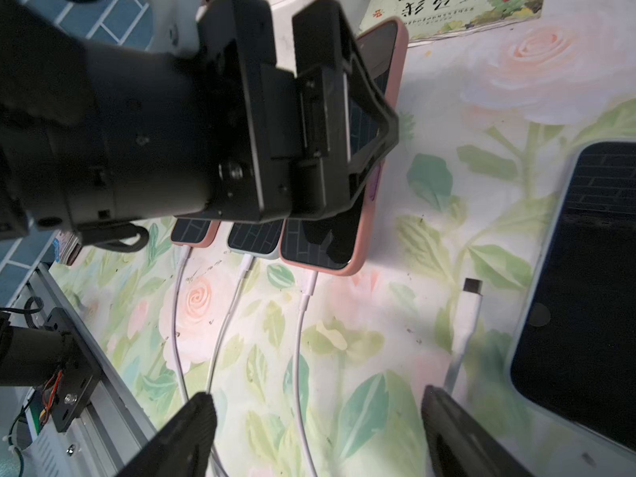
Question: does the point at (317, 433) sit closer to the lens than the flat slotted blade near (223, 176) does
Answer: I can't see the flat slotted blade here.

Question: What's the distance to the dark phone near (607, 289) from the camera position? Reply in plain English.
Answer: 14 cm from the camera.

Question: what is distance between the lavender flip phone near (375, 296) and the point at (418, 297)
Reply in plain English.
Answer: I don't see any lavender flip phone in this image.

